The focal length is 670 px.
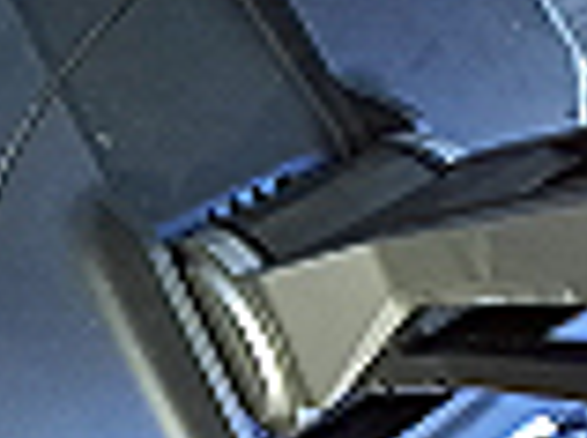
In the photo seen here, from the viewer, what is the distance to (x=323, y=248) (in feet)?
0.98

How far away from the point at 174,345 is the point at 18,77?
201 mm

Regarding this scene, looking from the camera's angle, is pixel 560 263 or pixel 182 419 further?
pixel 182 419

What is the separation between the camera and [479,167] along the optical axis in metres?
0.34

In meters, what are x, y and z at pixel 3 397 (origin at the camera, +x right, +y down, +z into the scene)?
(-0.166, 0.103, 0.359)

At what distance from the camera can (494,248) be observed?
9.18 inches

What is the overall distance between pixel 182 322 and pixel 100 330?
5.4 cm

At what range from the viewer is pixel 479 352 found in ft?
0.89

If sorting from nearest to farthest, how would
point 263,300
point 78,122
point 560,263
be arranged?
point 560,263 → point 263,300 → point 78,122

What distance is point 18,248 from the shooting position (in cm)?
38.4

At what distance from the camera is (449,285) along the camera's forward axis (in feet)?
0.82

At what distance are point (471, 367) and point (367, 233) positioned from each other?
6.7 cm

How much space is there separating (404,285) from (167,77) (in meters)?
0.30

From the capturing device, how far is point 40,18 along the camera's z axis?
1.553 feet

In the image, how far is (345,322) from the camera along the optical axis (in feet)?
0.96

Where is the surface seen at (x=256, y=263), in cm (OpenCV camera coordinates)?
(-2.0, 2.3, 34.8)

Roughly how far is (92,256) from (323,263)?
17.4cm

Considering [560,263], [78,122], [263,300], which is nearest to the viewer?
[560,263]

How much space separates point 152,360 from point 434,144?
0.22 metres

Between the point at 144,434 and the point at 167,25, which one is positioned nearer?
the point at 144,434

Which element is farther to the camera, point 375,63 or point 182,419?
point 375,63

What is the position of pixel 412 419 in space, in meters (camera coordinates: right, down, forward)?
(0.075, 0.130, 0.444)

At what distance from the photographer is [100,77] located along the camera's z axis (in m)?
0.47
